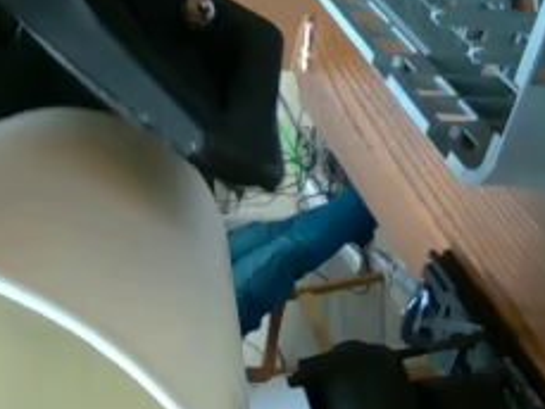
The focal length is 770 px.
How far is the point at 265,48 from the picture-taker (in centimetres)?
15.4

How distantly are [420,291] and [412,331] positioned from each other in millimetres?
35

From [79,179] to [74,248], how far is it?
21 mm

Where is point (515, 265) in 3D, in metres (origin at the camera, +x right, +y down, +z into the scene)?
(0.173, 0.043, 0.560)

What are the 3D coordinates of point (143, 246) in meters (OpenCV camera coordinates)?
(-0.015, 0.005, 0.092)

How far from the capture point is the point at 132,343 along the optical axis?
0.071 meters

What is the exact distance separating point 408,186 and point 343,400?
0.289 metres

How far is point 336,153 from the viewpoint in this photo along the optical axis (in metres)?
0.866

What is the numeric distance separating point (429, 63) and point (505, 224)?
132 millimetres

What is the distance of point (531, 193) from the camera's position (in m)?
0.541

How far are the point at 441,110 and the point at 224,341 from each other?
0.419 meters

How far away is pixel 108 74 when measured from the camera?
11.4 centimetres

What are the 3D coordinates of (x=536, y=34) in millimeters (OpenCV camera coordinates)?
(127, -82, 373)

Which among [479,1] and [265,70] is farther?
[479,1]

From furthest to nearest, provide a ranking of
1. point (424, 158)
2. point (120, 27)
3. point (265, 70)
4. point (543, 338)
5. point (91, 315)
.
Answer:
1. point (424, 158)
2. point (543, 338)
3. point (265, 70)
4. point (120, 27)
5. point (91, 315)

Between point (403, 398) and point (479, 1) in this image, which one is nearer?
point (403, 398)

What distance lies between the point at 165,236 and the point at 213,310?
13mm

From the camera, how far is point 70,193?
0.308 ft

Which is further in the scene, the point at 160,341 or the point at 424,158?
the point at 424,158

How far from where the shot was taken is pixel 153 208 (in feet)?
0.347

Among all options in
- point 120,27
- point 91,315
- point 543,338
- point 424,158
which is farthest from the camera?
point 424,158

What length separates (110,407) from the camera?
13.6 cm

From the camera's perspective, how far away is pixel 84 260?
0.262 ft
